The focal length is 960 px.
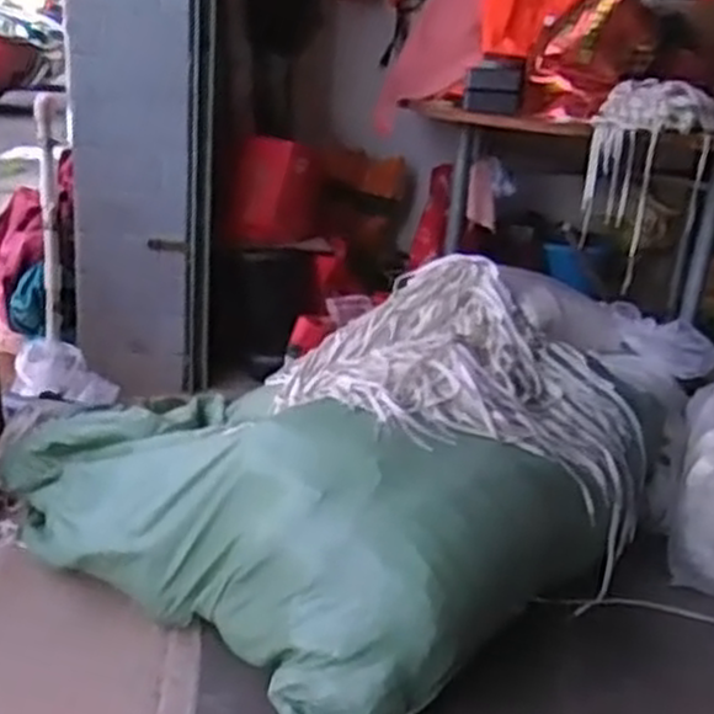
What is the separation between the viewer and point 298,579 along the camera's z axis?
4.298 feet

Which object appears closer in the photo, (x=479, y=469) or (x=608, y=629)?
(x=479, y=469)

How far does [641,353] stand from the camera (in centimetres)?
230.3

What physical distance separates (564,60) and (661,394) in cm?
89.3

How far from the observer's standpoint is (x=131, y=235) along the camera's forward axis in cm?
257.6

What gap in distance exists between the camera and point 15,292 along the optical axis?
2671 millimetres

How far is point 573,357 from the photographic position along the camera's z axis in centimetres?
183.0

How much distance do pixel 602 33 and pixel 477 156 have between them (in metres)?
0.577

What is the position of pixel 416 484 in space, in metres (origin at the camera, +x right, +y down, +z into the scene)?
(0.086, 0.184, 1.381)

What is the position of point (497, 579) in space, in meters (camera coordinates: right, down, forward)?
(0.215, 0.340, 1.466)

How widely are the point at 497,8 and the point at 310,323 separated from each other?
101.6 centimetres

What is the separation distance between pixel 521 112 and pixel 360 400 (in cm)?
132.9

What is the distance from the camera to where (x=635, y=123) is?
2.323 metres

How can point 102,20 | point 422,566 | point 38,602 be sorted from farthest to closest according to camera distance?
point 102,20 → point 38,602 → point 422,566

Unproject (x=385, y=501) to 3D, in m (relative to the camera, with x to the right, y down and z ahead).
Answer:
(0.040, 0.200, 1.325)

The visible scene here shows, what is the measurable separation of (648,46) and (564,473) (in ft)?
4.565

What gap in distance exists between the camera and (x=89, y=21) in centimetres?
233.4

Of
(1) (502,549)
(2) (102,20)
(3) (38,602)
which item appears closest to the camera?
(1) (502,549)

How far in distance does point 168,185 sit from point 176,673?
55.31 inches

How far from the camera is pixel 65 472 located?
1.742m

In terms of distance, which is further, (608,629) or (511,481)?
(608,629)

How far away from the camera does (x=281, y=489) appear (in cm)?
136.6

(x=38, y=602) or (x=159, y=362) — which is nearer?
(x=38, y=602)
